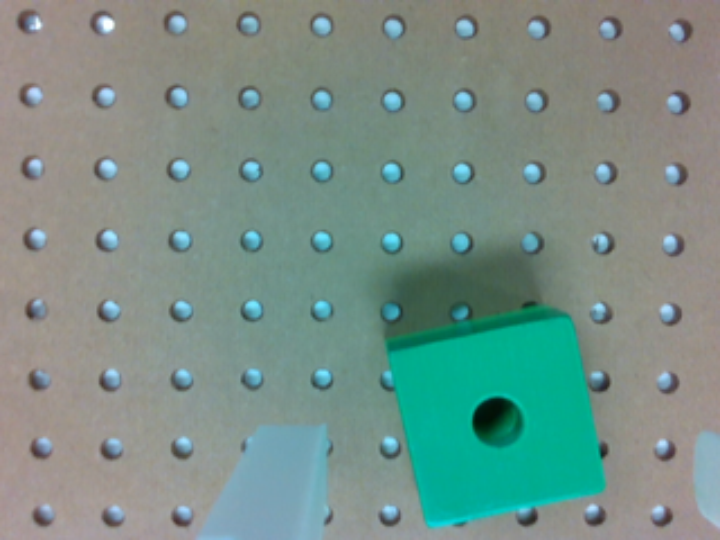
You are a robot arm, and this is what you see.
<question>which direction does the brown pegboard at (66,59) have to move sideways to be centered in the pic?</question>
<answer>Right</answer>
<question>Horizontally in the photo, is the path from the brown pegboard at (66,59) to the green block at (493,451) to the right or to the left?</question>
<answer>Right</answer>
<question>Check this for me: is the green block at (493,451) narrower than 25 millimeters? Answer yes or no.</question>
<answer>No</answer>
<question>Starting at the brown pegboard at (66,59) in the picture, would you move down or up to reach the green block at (493,451)?</question>
<answer>Down</answer>
